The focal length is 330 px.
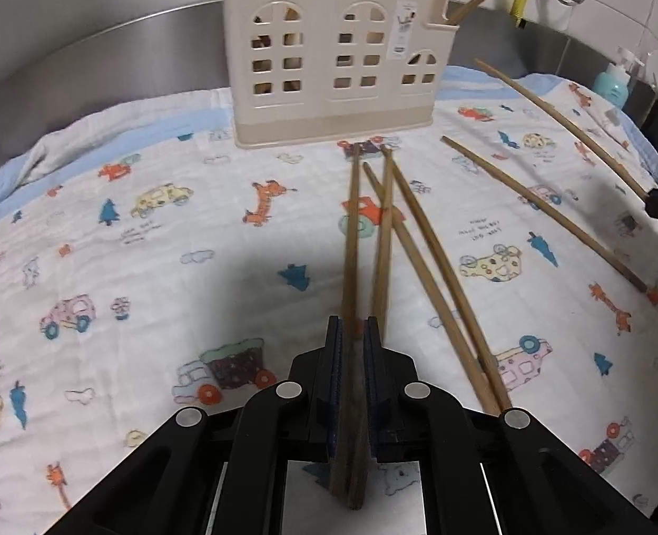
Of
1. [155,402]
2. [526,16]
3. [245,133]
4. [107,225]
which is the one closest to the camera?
[155,402]

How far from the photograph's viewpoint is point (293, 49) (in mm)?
190

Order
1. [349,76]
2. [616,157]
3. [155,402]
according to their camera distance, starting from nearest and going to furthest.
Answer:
[155,402] < [349,76] < [616,157]

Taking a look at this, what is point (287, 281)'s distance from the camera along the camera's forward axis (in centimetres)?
18.2

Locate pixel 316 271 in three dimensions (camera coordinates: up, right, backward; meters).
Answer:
(-0.002, -0.007, -0.187)

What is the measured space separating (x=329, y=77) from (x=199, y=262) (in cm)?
16.3

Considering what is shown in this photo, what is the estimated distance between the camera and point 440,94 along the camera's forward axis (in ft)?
1.101

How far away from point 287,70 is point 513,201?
20.6 centimetres

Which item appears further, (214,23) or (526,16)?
(526,16)

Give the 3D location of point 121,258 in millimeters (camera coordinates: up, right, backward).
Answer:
(3, -138, -184)

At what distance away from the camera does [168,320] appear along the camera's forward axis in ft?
0.537

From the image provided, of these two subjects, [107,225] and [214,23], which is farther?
[214,23]

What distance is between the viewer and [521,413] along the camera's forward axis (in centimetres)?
6.5

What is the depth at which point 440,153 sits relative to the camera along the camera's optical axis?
10.23 inches

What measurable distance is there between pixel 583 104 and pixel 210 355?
0.615m

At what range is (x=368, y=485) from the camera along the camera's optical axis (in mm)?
123

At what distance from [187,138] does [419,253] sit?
0.738 feet

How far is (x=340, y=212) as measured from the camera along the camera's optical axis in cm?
21.4

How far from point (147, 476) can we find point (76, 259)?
0.643ft

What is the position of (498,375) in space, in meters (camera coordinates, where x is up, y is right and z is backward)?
(-0.058, 0.087, -0.147)

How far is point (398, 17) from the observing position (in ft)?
0.600

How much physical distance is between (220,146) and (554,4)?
63.1 cm

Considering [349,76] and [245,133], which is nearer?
[349,76]
